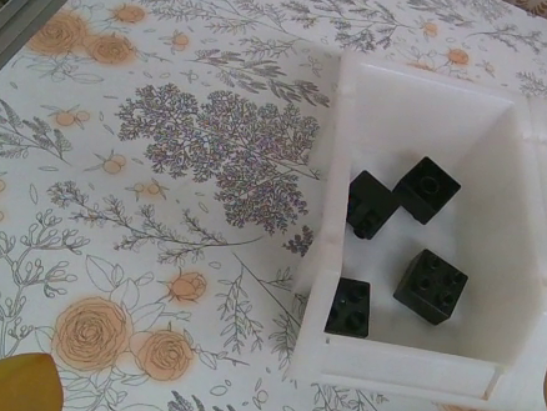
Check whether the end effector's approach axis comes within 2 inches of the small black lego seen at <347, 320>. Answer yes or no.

no

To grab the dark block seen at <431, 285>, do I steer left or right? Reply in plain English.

To bring the tool in line with the dark block seen at <431, 285>, nudge it right.

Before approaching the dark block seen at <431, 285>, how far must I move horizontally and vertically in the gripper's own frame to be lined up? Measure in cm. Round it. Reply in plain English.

The in-plane displacement from the gripper axis to the dark block seen at <431, 285> amounts to 8 centimetres to the right and 10 centimetres down.

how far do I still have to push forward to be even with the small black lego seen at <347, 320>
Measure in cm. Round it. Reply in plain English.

The approach-axis offset between the TCP and the small black lego seen at <347, 320> is 14 centimetres.

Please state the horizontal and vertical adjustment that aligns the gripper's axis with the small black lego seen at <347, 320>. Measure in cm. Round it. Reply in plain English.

The sideways and vertical offset from the gripper's axis to the small black lego seen at <347, 320> is 3 centimetres to the right and 11 centimetres down.

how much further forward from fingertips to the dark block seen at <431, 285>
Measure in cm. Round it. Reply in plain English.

Ignoring sideways offset, the dark block seen at <431, 285> is ahead of the fingertips along the gripper's axis by 17 centimetres.

